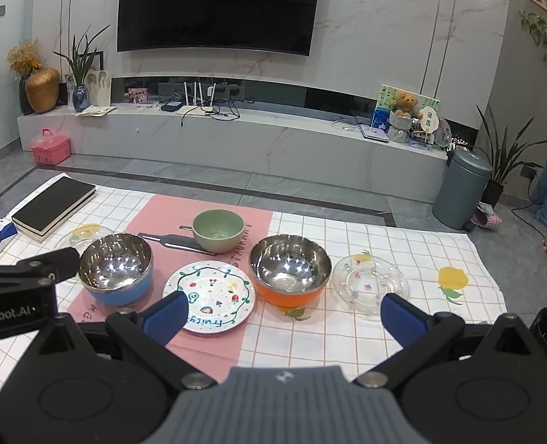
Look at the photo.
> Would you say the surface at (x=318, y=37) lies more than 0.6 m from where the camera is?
Yes
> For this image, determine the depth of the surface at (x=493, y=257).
1.26 m
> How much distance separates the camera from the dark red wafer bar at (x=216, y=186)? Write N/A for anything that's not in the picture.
N/A
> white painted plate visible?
Yes
